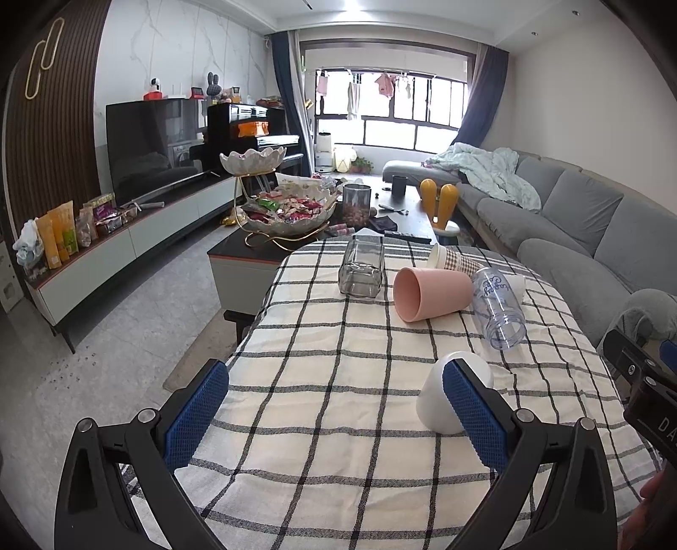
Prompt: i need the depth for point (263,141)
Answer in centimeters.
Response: 213.3 cm

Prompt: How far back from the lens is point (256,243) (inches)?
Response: 30.2 in

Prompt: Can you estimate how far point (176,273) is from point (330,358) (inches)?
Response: 58.1 in

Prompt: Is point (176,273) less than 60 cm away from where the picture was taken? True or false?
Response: false

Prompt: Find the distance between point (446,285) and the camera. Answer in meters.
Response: 0.330 m

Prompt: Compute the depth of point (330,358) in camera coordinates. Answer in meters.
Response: 0.295 m

